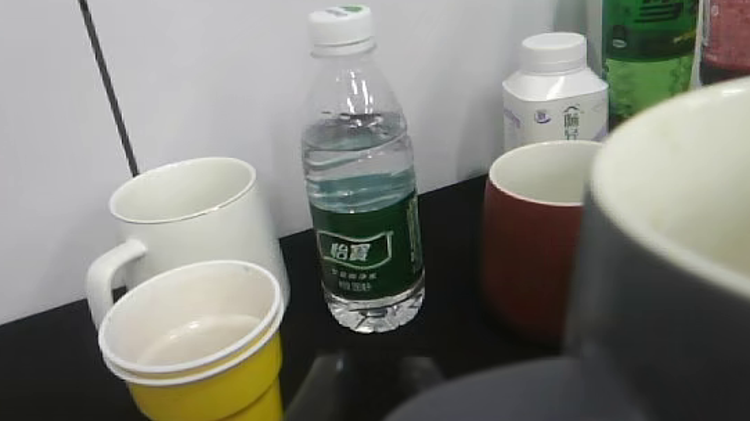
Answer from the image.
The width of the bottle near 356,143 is 5.5 centimeters.
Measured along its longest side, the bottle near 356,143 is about 16.8 centimeters.
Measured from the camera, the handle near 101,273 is 32.6 centimeters away.
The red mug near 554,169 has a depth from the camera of 37.2 centimeters.
